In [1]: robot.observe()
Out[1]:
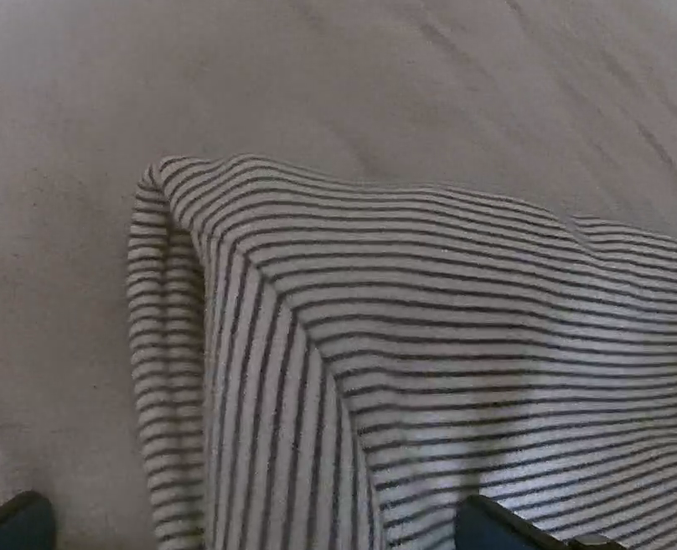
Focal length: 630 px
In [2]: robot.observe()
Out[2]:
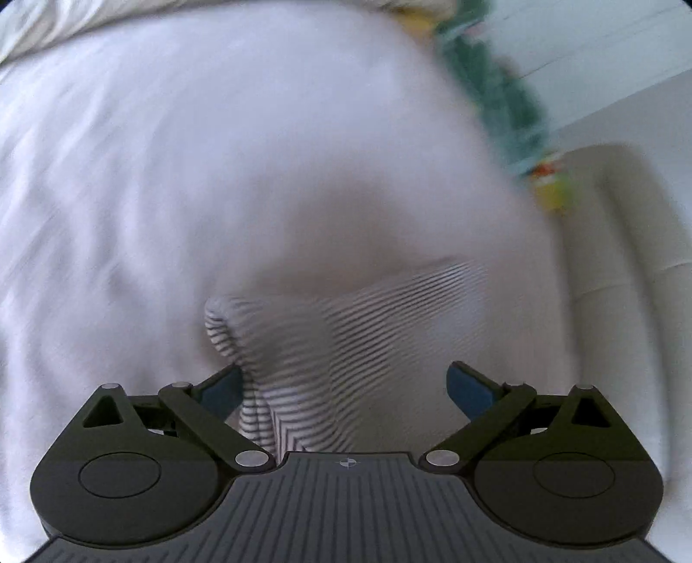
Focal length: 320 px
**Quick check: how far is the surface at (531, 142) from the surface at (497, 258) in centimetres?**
65.7

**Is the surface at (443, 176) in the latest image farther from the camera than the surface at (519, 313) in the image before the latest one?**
yes

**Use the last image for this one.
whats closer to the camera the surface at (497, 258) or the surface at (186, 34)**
surface at (186, 34)

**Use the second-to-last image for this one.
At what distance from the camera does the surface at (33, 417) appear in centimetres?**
11.2

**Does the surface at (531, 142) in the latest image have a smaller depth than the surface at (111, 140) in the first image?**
no

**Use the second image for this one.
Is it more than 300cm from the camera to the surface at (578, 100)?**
no

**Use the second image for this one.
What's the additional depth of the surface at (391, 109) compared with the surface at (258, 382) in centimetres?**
27.7

